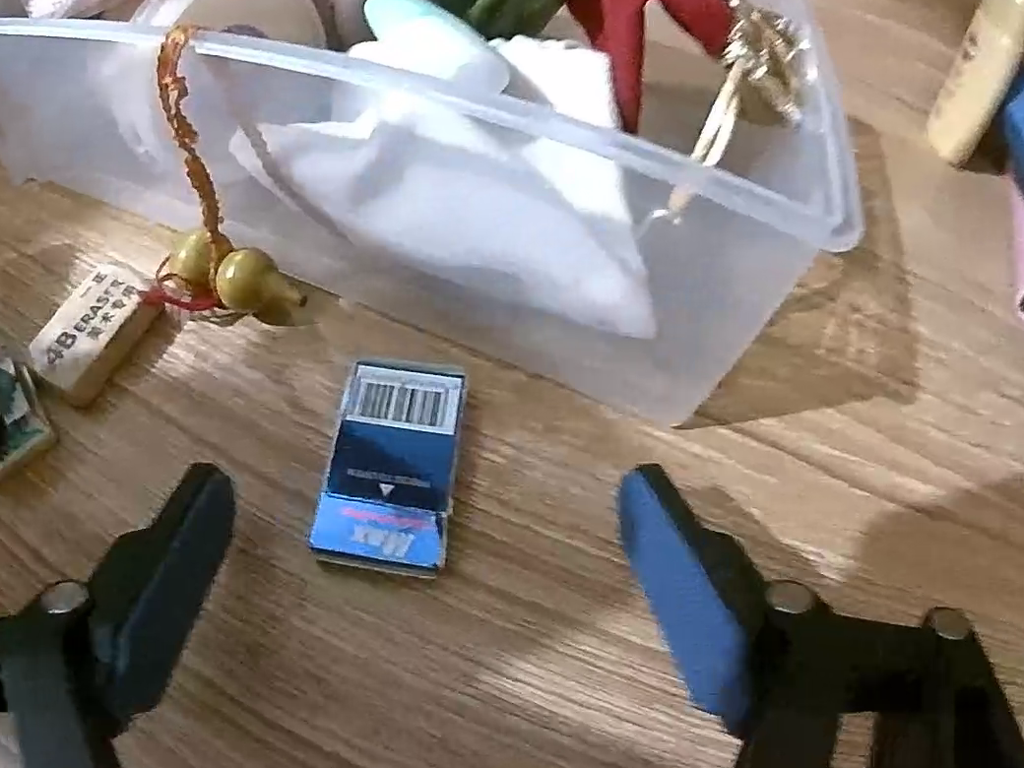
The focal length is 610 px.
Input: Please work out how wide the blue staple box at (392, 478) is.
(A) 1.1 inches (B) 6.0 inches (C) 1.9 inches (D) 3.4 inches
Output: (A)
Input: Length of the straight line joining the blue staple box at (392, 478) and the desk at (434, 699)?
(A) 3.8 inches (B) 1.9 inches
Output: (B)
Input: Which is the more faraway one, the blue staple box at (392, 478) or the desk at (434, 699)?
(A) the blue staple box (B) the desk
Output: (A)
